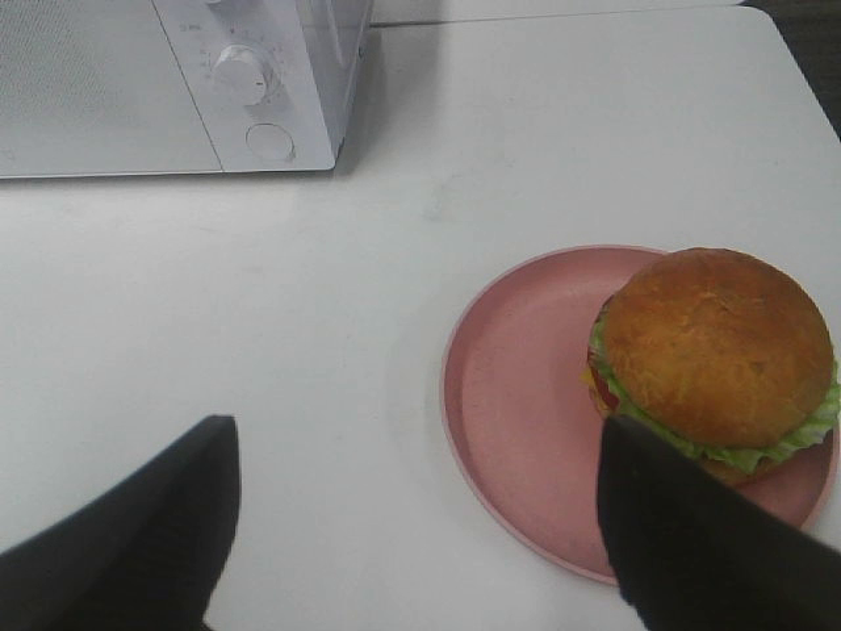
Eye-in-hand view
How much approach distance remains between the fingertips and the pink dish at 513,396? 23.6 cm
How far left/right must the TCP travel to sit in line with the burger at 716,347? 13.5 cm right
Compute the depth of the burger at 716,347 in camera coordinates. 29.3 cm
